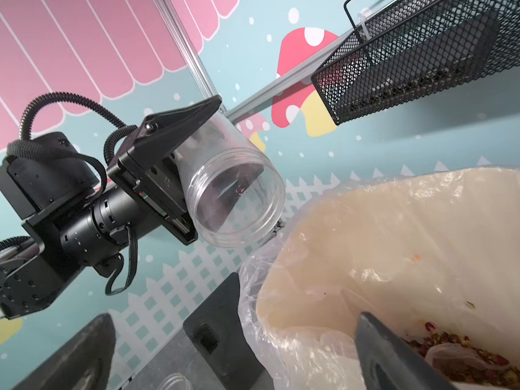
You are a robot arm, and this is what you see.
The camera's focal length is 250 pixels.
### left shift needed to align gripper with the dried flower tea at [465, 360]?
No.

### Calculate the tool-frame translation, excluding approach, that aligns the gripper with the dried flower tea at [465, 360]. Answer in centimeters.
27.7 cm to the right and 22.2 cm down.

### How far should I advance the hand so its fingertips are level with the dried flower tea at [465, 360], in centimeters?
12.7 cm.

